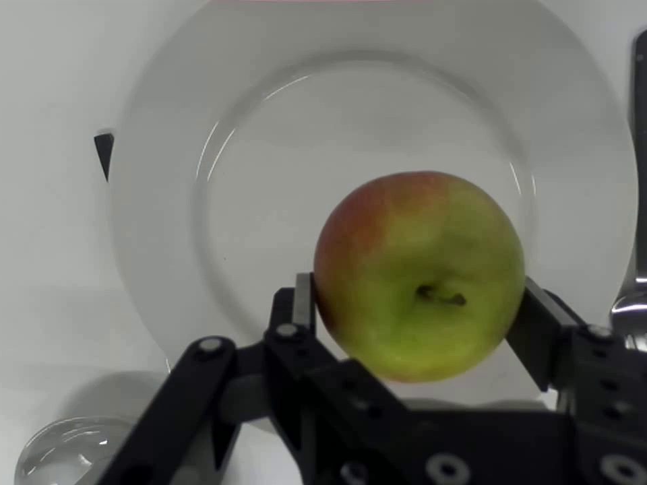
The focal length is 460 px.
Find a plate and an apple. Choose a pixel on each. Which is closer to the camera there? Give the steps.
Plate: at (161, 202), depth ≈ 24.6 cm
Apple: at (419, 270), depth ≈ 13.3 cm
Compare the depths: 13.3 < 24.6
Closer: apple
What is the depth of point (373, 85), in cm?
22.9
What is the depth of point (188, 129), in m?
0.236
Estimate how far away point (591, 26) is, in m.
0.220
